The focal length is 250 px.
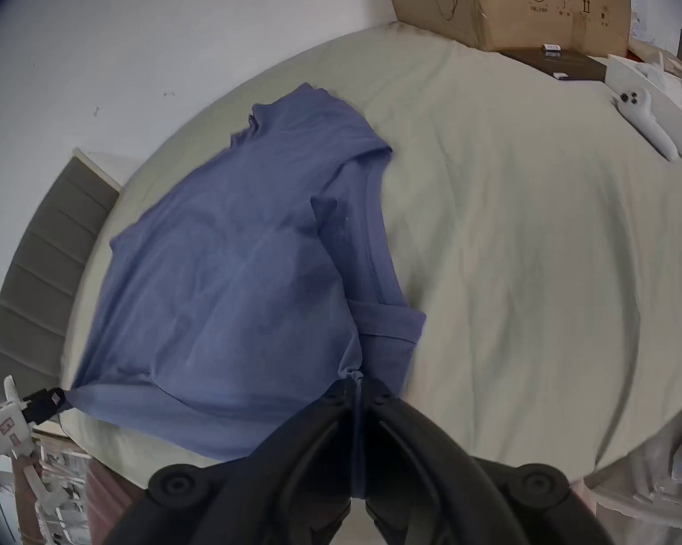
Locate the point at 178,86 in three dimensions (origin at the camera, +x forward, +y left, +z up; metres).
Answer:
(0.697, 0.662, 0.741)

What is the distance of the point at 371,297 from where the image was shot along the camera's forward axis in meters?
0.170

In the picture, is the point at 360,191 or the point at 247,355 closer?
the point at 247,355

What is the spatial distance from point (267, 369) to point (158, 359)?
0.160 metres

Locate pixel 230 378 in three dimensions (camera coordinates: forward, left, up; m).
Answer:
(0.171, 0.085, -0.080)

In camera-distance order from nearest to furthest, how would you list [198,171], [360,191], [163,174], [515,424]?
[515,424] < [360,191] < [198,171] < [163,174]

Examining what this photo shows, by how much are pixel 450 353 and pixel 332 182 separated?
187 mm

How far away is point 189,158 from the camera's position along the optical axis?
502 millimetres

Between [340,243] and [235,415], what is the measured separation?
0.529ft

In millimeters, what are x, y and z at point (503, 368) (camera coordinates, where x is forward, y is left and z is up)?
(122, -96, -57)

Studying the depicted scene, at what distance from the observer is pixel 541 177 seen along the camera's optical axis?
0.163 metres

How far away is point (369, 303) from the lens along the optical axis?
0.545 feet

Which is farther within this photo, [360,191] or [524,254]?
[360,191]

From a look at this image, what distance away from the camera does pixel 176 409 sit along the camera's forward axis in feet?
0.621

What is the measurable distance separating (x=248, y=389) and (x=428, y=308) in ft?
0.457

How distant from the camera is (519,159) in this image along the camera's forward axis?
0.586 ft

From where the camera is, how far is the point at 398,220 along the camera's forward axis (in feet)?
0.647

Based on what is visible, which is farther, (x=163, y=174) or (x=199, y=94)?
(x=199, y=94)

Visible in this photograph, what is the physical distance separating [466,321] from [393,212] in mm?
106

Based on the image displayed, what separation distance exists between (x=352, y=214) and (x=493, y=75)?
327mm

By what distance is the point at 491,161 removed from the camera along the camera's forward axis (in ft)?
0.620

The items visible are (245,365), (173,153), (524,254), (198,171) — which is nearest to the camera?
(524,254)

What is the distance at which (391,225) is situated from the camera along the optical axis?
19.7 cm
